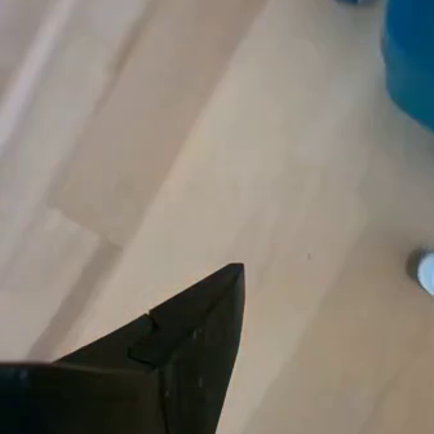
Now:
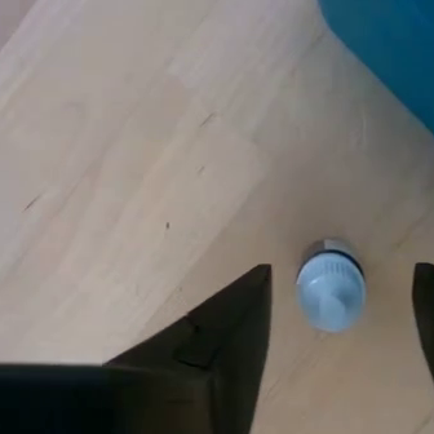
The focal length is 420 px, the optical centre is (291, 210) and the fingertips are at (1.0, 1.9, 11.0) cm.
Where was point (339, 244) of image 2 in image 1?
[432, 246]
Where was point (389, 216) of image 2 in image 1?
out of view
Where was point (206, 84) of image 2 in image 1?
[321, 156]
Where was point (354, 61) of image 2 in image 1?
[417, 126]
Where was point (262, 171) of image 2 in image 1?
[368, 207]
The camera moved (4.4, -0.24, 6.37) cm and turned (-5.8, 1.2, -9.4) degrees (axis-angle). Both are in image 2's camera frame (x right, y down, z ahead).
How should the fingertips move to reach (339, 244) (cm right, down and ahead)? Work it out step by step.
In image 1: (432, 246)
Lens distortion: small
Corrected for the turn = (432, 246) rotated by (5.8, -1.2, 9.4) degrees = (417, 225)
Shift in x = 417 − 339 = 78 px
Pixels from centre = 417 − 291 = 126 px
Depth = (focal length × move right − pixels from centre × move ahead) / shift = (420 × 4.4 − 126 × 6.37) / 78 = (1848 − 802.62) / 78 = 1045.38 / 78 = 13.4 cm
Right of the camera = (x − centre x) × depth / focal length = (339 − 291) × 13.4 / 420 = 1.5 cm
Down from the camera = (y − centre y) × depth / focal length = (244 − 210) × 13.4 / 420 = 1.1 cm
Offset = (right, down, depth) − fingertips = (1.5, 1.1, 13.4) − (1.0, 1.9, 11.0) = (0.5, -0.8, 2.4) cm
If I closed now, would that point be between the fingertips? no
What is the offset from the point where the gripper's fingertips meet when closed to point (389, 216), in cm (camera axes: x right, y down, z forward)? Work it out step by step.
In image 1: out of view, so can't triangulate
Estimated depth ≈ 13.9 cm
Right of the camera = (x − centre x) × depth / focal length = (389 − 291) × 13.9 / 420 = 3.2 cm
Down from the camera = (y − centre y) × depth / focal length = (216 − 210) × 13.9 / 420 = 0.2 cm
Offset = (right, down, depth) − fingertips = (3.2, 0.2, 13.9) − (1.0, 1.9, 11.0) = (2.2, -1.7, 2.9) cm
If I closed now, would that point be between the fingertips? no
